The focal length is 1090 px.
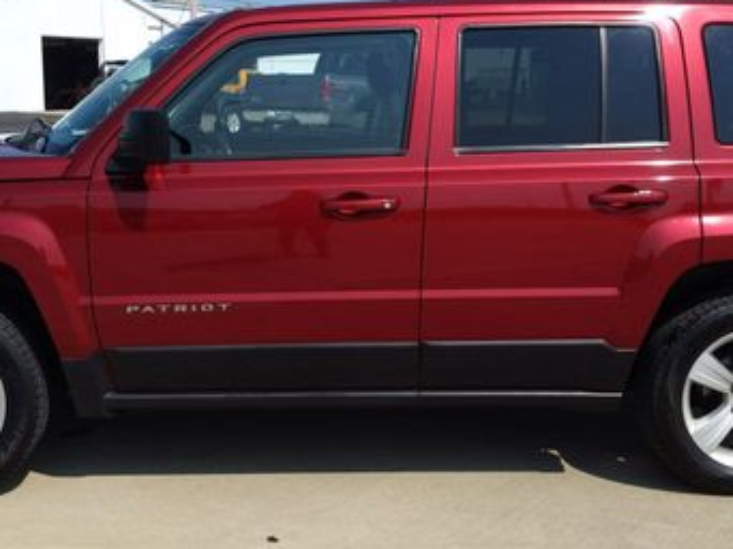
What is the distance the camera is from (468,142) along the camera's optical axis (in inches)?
158

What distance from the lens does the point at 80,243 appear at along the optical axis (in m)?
3.94

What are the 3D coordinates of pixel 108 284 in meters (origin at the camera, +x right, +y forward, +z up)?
(-0.94, 3.97, -0.03)

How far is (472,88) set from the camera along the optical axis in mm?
4049

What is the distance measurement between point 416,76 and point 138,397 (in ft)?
5.21

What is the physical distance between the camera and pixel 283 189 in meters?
3.91

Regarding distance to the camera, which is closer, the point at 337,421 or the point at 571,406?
the point at 571,406

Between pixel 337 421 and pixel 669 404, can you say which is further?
pixel 337 421

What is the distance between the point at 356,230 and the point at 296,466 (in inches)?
44.1

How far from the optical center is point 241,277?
13.0 ft

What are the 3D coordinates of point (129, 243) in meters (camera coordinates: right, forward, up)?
(-0.86, 3.94, 0.11)

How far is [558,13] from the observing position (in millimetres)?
4103

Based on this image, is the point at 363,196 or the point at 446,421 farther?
the point at 446,421

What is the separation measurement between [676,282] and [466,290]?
0.78 meters

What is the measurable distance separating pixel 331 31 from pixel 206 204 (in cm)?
82

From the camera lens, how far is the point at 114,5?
4756 centimetres

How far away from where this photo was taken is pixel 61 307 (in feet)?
13.0

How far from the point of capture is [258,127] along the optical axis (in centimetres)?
403

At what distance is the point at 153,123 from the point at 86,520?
1.45 metres

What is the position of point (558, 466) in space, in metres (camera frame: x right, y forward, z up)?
(0.79, 4.53, -0.79)

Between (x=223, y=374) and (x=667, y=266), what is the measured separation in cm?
167
